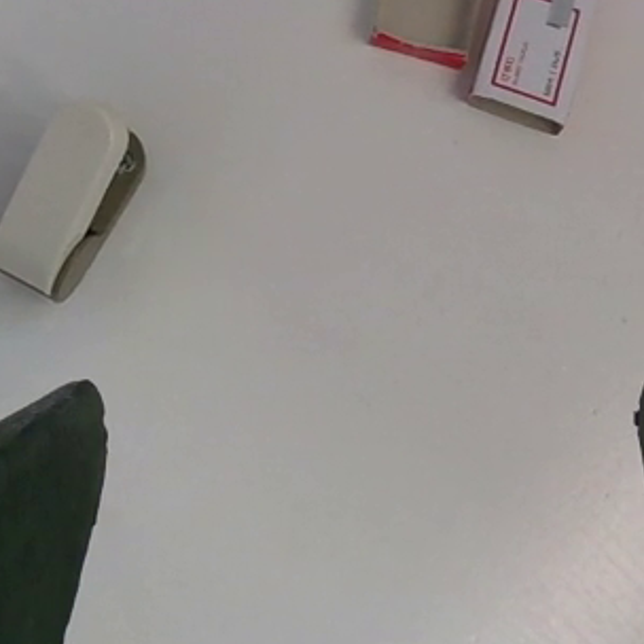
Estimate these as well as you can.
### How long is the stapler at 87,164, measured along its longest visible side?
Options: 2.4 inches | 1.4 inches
2.4 inches

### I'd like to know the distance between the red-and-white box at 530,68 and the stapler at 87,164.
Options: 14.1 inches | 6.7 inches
6.7 inches

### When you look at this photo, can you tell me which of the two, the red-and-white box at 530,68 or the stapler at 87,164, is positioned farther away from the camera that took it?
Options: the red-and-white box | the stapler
the red-and-white box

